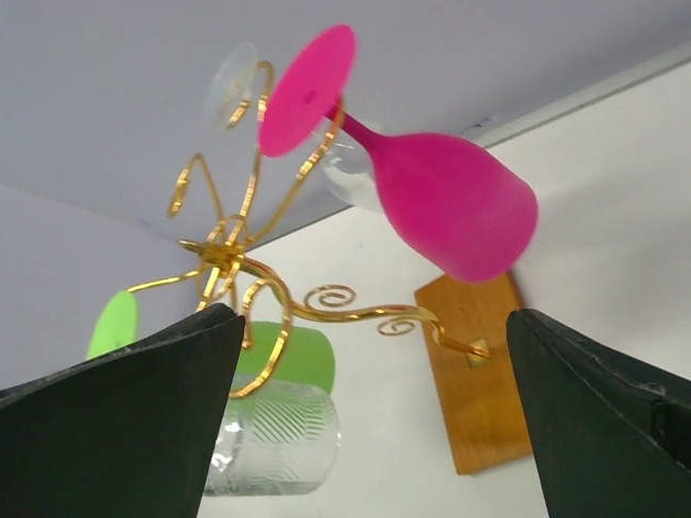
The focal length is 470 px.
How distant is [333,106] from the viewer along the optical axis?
0.223 meters

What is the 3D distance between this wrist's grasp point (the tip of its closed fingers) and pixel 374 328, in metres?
0.491

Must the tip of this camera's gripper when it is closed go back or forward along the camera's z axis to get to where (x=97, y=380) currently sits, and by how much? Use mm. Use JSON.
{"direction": "back", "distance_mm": 62}

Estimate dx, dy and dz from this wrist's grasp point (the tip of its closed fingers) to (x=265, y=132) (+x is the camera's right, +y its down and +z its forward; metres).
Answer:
(-0.050, -0.083, 0.095)

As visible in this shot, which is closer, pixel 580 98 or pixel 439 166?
pixel 439 166

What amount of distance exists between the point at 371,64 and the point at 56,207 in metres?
0.681

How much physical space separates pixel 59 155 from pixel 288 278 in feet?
1.316

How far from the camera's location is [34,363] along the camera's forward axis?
2.666ft

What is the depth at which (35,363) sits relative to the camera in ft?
2.665

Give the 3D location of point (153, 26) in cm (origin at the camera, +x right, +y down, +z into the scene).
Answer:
(-20.0, -24.5, 50.0)

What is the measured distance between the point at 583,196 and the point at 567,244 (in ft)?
0.177

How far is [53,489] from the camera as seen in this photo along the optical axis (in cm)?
6.8

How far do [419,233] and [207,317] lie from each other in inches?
6.70

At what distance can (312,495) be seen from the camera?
617mm

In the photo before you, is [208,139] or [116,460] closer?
[116,460]

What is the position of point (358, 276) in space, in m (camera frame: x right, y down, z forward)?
(0.022, 0.026, 0.693)

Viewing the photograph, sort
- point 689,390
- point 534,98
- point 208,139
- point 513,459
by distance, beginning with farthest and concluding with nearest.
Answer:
point 208,139 → point 534,98 → point 513,459 → point 689,390

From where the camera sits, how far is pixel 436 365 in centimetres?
51.6

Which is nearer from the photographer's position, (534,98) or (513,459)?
(513,459)

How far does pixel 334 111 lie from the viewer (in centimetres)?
22.3

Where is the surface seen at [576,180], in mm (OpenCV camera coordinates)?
(249, -85, 484)

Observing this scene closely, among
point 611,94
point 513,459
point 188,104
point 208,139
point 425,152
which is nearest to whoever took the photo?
point 425,152

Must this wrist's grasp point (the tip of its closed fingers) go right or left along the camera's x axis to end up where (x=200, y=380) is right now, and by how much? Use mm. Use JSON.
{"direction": "left", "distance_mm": 45}

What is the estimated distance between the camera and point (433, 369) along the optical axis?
51.8cm

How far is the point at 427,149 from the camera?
267mm

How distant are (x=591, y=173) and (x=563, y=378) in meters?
0.444

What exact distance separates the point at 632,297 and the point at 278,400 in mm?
330
